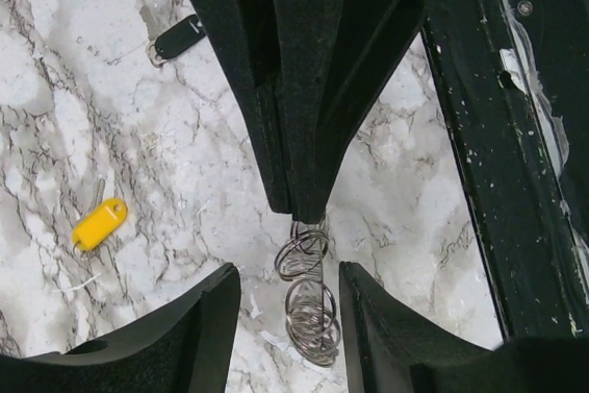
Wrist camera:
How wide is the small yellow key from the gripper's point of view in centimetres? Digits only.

2

